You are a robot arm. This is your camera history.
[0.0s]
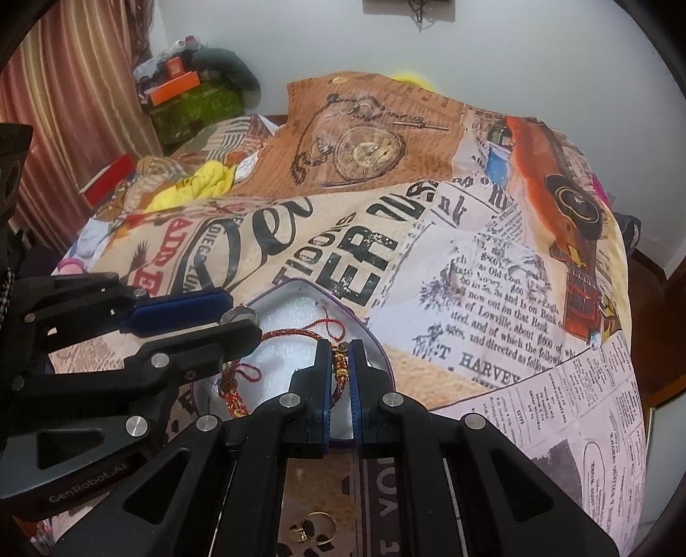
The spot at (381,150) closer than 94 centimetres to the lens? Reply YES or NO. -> YES
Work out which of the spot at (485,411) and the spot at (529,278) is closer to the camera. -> spot at (485,411)
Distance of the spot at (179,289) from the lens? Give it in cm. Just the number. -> 22
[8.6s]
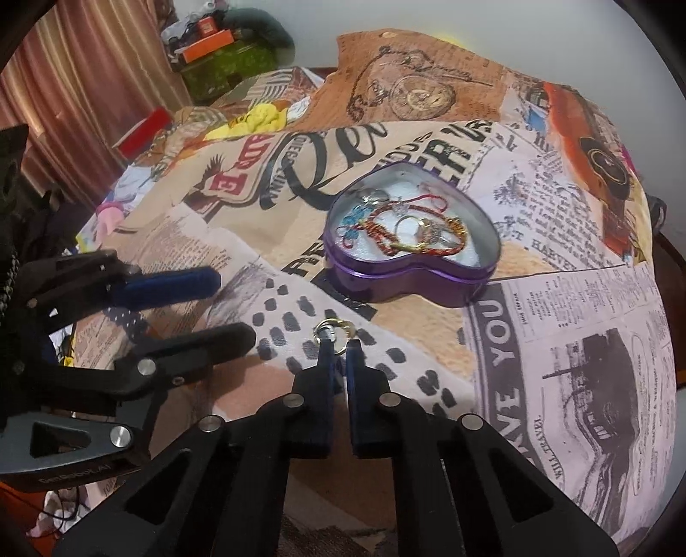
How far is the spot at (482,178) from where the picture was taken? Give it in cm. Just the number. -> 20
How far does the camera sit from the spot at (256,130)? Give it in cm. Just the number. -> 46
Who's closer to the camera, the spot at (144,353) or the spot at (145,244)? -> spot at (144,353)
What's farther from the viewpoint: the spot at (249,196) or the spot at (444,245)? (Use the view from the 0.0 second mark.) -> spot at (249,196)
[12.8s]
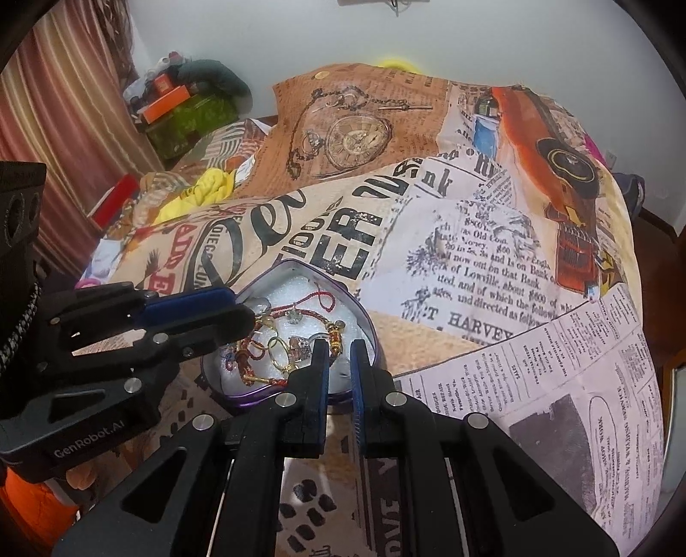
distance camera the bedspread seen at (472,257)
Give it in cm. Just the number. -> 18
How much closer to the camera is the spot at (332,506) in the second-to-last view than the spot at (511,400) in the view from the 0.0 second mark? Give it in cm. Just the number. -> 5
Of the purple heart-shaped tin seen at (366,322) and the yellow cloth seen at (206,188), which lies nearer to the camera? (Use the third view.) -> purple heart-shaped tin
